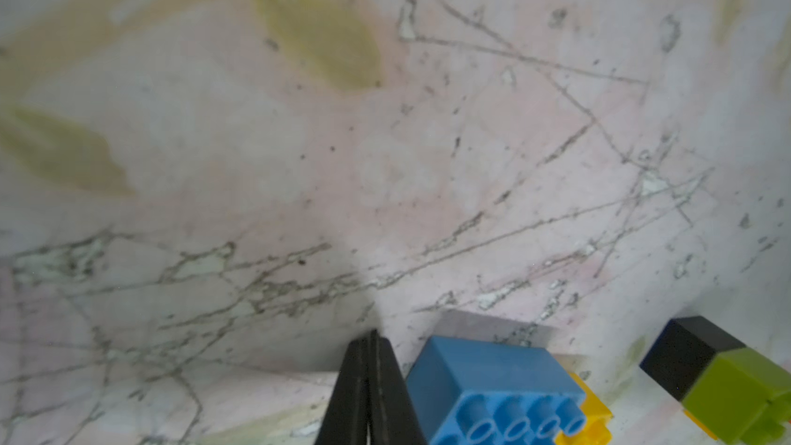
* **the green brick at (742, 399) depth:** 13.5 cm.
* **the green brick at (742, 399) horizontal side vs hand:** Right.
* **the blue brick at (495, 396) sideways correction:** 3.8 cm right.
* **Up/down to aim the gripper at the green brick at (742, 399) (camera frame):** Down.
